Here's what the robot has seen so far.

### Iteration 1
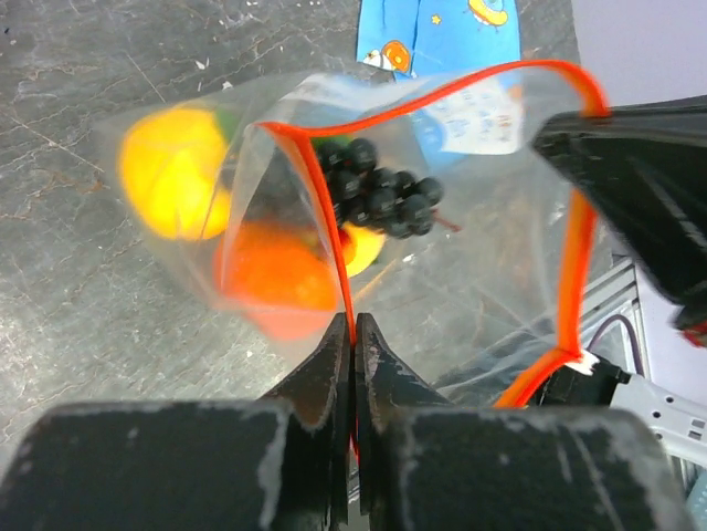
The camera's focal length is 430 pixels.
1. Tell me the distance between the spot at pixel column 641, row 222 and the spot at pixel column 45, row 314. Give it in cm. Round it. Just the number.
37
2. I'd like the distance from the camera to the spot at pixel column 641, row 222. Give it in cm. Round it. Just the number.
15
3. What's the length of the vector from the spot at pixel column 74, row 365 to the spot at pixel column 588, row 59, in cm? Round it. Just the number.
71

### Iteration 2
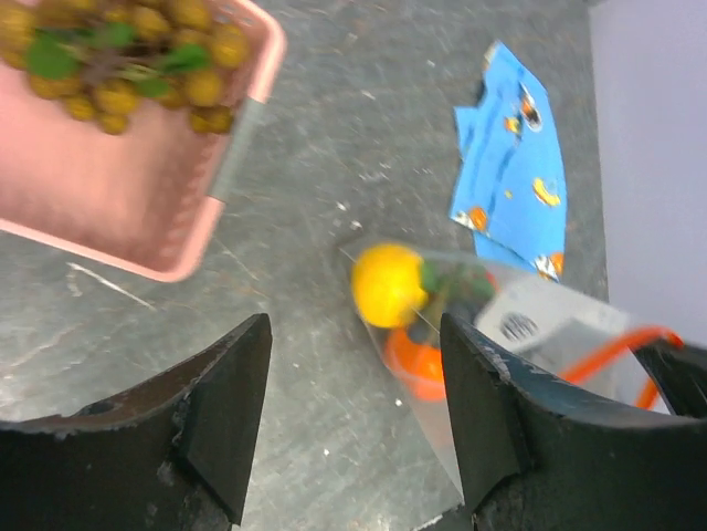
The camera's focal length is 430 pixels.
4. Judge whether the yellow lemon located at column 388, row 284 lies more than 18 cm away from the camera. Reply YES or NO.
YES.
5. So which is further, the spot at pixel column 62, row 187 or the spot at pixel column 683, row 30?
spot at pixel column 683, row 30
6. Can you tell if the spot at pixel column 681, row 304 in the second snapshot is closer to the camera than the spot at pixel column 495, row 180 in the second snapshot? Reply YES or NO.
NO.

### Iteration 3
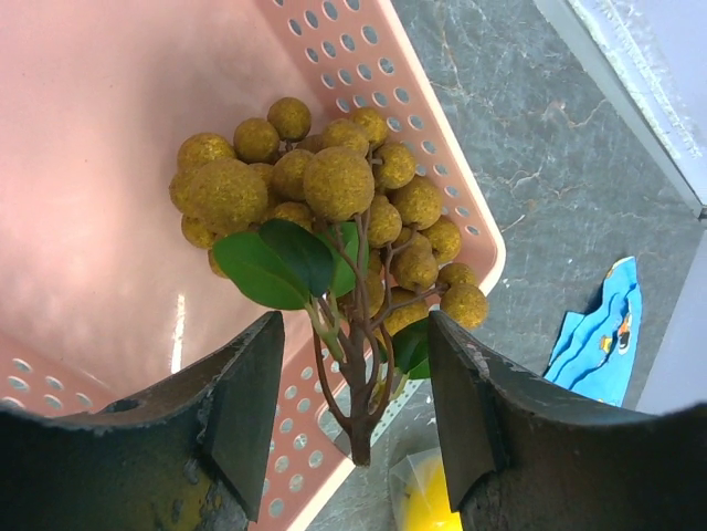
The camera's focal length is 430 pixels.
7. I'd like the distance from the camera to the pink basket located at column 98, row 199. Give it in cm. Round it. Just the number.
20
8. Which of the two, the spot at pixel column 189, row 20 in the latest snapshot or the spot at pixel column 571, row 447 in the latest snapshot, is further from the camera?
spot at pixel column 189, row 20 in the latest snapshot
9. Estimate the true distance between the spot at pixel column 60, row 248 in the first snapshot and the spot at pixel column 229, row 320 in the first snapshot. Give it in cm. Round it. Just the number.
14
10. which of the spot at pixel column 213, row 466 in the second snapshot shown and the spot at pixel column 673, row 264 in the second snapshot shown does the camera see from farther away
spot at pixel column 673, row 264 in the second snapshot shown
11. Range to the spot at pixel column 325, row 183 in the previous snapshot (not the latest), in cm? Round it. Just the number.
44
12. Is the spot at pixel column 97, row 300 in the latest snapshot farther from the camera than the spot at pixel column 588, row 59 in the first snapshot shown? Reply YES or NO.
NO.
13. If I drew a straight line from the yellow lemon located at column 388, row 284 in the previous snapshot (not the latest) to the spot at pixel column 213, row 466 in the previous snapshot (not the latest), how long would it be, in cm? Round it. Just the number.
30
